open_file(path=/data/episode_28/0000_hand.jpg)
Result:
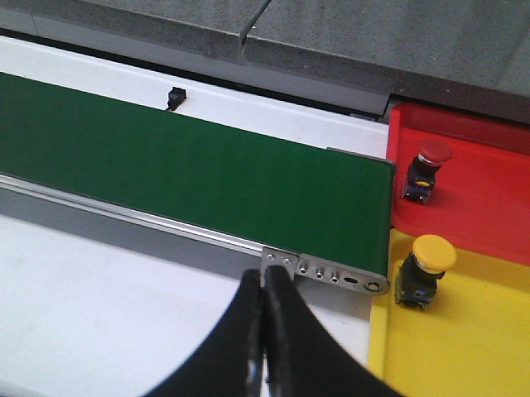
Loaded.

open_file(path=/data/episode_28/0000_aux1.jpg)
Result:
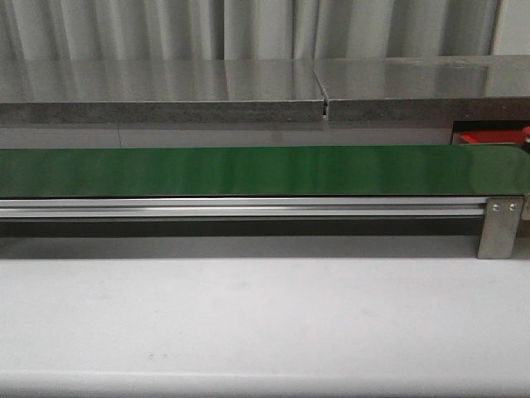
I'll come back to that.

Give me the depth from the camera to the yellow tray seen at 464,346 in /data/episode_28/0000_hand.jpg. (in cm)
38.2 cm

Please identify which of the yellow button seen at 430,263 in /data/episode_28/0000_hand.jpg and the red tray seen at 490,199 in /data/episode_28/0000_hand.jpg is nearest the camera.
the yellow button

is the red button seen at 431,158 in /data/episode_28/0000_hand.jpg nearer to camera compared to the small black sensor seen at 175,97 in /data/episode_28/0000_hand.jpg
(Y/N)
Y

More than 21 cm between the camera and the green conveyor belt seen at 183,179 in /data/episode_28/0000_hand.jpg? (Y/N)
Y

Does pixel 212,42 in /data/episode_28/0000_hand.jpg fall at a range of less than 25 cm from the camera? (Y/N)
N

